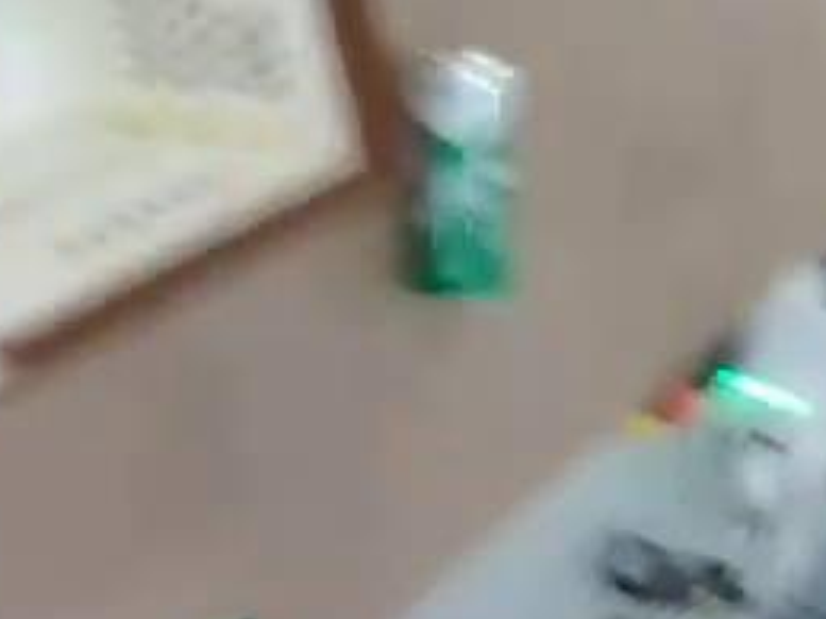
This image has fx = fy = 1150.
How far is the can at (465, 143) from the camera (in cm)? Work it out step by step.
Physical span ≈ 13.5 cm
Edge pixels: (458, 293), (471, 48)
Apparent span = √((471 − 458)² + (293 − 48)²) = 245 px
Depth = focal length × physical span / apparent span = 1150 × 13.5 / 245 = 63.4 cm
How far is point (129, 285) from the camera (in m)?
0.31
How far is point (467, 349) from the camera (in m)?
0.70
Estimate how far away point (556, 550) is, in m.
1.02
